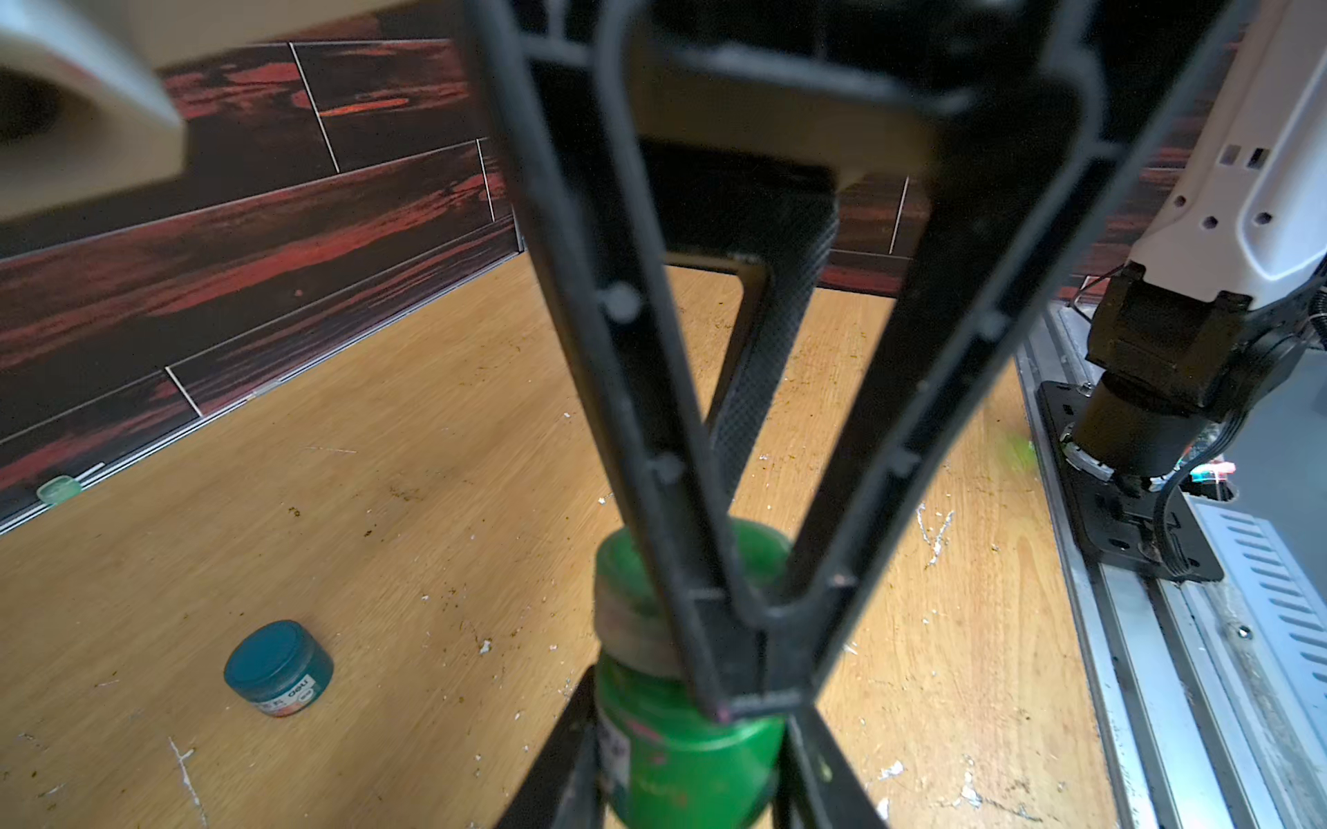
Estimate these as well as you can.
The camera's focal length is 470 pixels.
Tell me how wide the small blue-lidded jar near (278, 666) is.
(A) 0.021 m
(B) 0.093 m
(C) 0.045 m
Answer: C
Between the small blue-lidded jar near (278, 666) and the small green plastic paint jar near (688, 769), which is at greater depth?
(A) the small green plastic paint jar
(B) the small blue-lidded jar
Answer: B
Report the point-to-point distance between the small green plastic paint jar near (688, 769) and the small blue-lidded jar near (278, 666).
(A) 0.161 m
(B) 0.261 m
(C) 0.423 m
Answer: B
